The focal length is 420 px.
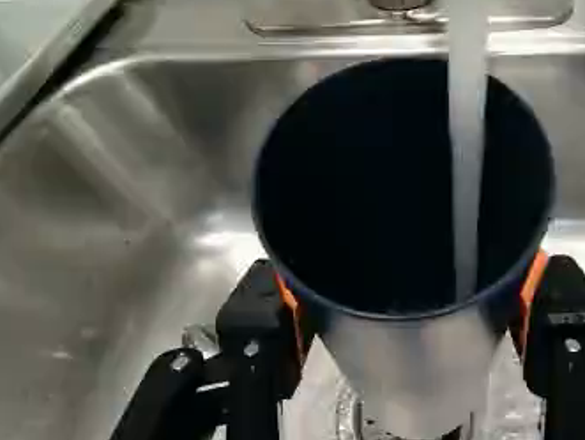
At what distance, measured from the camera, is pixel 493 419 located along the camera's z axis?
33.7cm

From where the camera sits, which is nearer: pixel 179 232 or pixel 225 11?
pixel 225 11

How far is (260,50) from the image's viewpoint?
1.083ft

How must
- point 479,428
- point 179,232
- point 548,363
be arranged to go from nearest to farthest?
point 548,363, point 479,428, point 179,232

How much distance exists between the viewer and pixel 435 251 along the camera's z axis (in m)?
0.19

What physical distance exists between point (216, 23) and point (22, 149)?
0.536ft

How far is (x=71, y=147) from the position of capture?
14.56 inches

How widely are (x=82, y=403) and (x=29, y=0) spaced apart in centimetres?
36.4

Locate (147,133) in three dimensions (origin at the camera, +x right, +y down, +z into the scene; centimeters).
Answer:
(-11.7, -7.5, 39.4)

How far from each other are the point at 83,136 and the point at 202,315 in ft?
0.62

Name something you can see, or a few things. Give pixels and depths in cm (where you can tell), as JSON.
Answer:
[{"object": "cup", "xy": [403, 334], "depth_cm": 9.4}, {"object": "water stream", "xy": [467, 76]}]

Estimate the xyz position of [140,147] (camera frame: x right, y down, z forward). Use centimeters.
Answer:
(-12.3, -6.3, 39.8)

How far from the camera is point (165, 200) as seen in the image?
1.451ft

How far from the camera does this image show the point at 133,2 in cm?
41.5

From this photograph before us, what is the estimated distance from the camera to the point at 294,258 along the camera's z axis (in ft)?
0.45

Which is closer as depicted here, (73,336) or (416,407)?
(416,407)

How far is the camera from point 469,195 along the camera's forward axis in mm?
137
